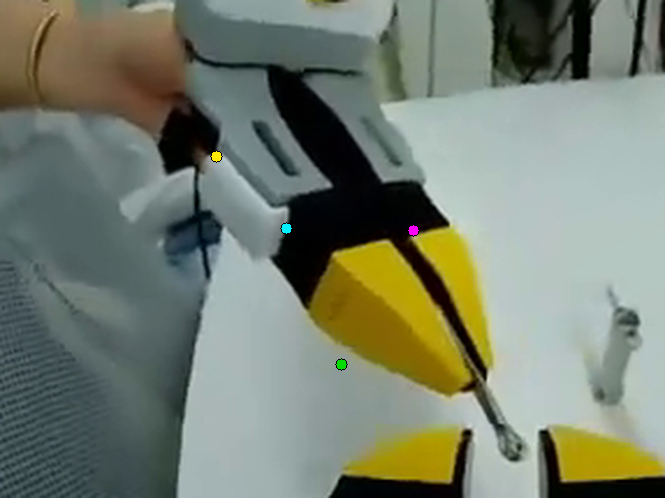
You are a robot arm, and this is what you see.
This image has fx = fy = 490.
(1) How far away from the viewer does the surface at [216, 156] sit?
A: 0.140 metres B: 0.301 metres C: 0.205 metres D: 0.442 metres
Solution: A
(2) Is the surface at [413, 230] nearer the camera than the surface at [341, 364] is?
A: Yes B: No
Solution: A
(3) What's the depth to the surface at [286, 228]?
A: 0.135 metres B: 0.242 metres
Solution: A
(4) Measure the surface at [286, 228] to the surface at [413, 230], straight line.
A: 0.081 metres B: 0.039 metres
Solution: B
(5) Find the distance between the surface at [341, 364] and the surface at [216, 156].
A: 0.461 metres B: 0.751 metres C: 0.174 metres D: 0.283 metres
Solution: C
